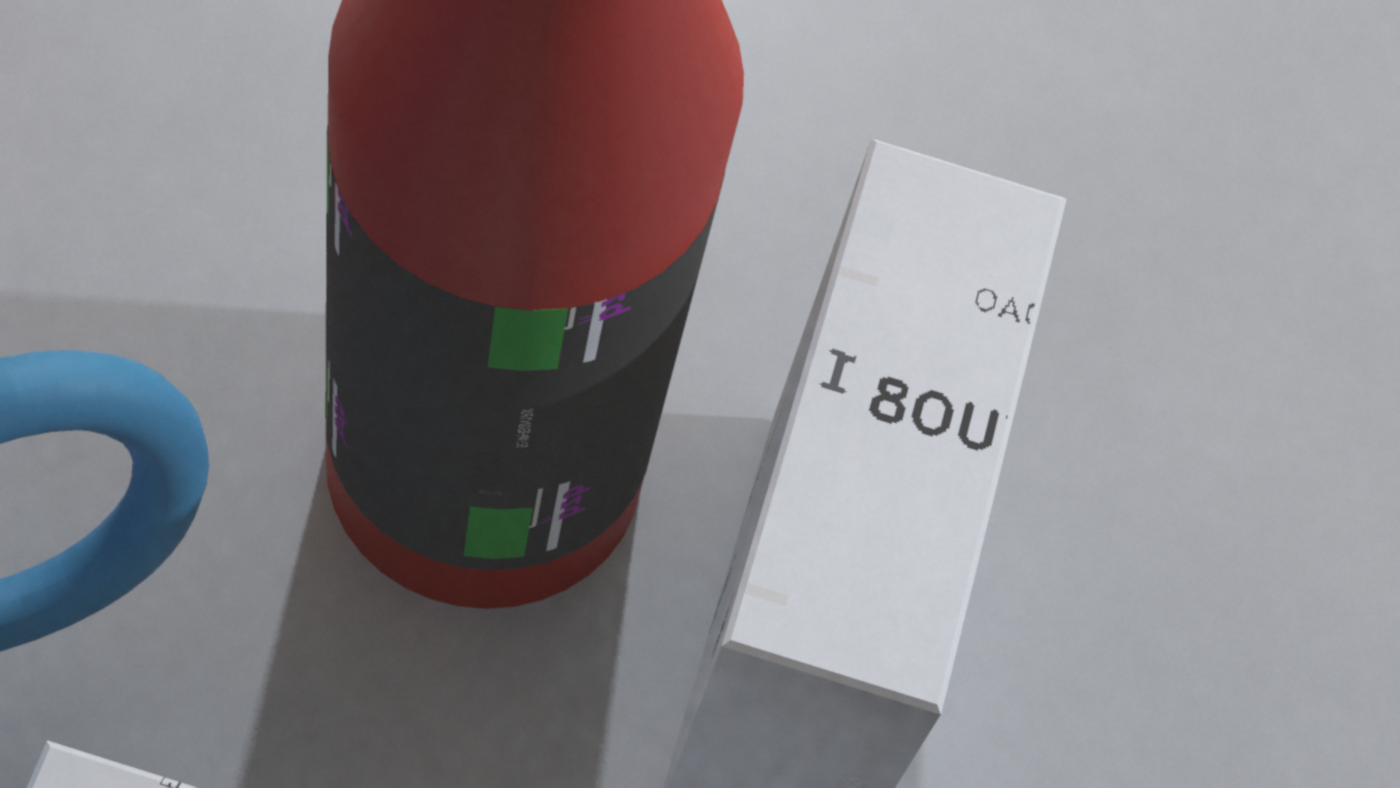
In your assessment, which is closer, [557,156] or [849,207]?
[557,156]

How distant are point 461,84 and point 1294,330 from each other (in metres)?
0.200

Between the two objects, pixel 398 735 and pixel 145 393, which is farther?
pixel 398 735

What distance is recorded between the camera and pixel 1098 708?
391mm

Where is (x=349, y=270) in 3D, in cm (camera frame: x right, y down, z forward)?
(-4.5, -1.6, 31.8)

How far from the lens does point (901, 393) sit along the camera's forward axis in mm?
316

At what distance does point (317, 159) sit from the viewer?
0.418m

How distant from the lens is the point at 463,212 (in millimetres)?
287

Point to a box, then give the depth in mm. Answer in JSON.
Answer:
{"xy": [873, 485], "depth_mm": 309}

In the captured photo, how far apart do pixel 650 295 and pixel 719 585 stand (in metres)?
0.092

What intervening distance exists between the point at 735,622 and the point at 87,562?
0.328ft

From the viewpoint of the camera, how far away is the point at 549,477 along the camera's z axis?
0.346 metres

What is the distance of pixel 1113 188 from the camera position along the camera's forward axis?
1.435 ft

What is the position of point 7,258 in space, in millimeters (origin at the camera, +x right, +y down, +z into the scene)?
(-111, -22, 402)

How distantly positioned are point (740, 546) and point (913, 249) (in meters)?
0.056

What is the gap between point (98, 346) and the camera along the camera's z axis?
39.7 cm

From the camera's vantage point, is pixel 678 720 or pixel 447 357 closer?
pixel 447 357

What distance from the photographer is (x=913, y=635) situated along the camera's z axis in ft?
0.987
